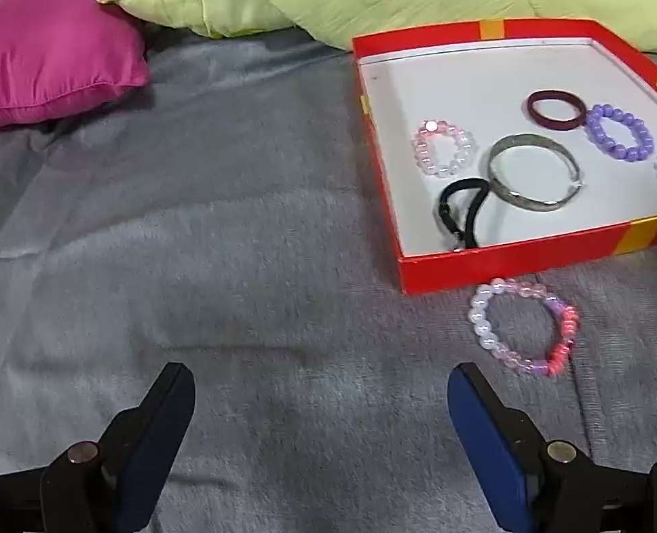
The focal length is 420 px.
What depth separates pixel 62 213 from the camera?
1.103 ft

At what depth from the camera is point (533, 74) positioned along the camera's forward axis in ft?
1.00

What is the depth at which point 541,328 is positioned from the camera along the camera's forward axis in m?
0.18

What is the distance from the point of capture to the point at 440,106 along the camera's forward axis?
29.9 cm

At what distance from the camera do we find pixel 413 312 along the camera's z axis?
0.20m

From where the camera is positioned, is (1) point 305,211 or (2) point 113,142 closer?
(1) point 305,211

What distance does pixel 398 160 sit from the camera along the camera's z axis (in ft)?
0.89

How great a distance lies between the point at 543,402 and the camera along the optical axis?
158 millimetres

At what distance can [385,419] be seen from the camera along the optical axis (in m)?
0.17

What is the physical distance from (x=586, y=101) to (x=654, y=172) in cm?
9.1

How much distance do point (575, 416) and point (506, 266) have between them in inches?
3.17

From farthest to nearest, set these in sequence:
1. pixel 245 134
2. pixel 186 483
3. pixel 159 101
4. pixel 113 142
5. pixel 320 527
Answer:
pixel 159 101
pixel 113 142
pixel 245 134
pixel 186 483
pixel 320 527

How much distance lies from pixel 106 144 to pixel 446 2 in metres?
0.40

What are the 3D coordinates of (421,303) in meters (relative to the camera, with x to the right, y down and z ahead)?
(0.046, 0.018, 0.203)

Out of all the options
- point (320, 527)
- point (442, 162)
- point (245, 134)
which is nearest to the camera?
point (320, 527)

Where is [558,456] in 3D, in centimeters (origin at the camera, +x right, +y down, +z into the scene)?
(4.7, 3.9, 6.9)

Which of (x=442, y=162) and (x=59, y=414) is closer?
(x=59, y=414)

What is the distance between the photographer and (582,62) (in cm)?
30.9

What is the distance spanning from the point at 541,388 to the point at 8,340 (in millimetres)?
354

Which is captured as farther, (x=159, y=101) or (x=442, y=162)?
(x=159, y=101)

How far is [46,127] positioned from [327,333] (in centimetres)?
47.8

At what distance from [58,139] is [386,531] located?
1.832ft

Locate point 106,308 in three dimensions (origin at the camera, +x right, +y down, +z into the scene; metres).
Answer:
(-0.146, 0.028, 0.245)
